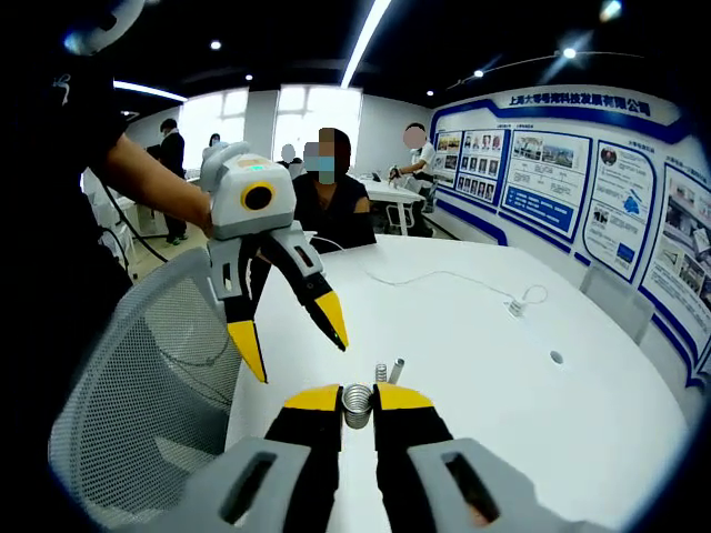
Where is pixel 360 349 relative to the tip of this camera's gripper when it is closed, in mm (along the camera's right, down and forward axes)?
(-3, 57, 237)

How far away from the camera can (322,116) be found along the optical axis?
3.732 meters

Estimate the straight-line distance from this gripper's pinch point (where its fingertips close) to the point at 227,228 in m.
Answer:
0.160

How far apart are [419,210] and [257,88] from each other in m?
4.057

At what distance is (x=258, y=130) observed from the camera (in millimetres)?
3635

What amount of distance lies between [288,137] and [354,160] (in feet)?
4.633

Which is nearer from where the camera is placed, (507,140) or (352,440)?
(352,440)

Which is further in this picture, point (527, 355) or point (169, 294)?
point (527, 355)

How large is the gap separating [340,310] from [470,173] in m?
3.646

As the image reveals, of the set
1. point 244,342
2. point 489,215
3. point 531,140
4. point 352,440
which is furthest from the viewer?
point 489,215

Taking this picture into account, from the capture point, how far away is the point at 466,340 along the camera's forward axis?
39.9cm

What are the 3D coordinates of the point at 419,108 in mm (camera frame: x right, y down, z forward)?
(1241, -3474, 3850)

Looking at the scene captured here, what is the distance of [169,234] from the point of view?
244.1 centimetres

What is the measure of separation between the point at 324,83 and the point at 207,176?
4944 millimetres

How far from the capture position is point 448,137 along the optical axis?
3457 mm

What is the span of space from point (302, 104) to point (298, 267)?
189.92 inches

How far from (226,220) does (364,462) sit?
0.911 ft

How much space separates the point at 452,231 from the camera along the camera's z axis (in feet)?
12.094

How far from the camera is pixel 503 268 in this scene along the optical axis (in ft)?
2.499

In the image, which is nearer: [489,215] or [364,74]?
[489,215]

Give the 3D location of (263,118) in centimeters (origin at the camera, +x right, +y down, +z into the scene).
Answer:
(-187.0, -306.8, 354.0)

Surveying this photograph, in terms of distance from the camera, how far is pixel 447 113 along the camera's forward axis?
11.025 feet

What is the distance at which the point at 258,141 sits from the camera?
374.6cm

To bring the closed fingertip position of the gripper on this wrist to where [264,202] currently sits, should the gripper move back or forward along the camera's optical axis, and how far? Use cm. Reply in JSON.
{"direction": "forward", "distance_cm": 4.8}

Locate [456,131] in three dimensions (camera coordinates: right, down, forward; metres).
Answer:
(1.646, -2.456, 3.208)

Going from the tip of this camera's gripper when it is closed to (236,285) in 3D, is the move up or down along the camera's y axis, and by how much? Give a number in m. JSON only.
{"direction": "up", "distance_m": 0.053}

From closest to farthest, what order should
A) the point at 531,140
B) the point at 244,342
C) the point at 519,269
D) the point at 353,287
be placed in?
the point at 244,342, the point at 353,287, the point at 519,269, the point at 531,140
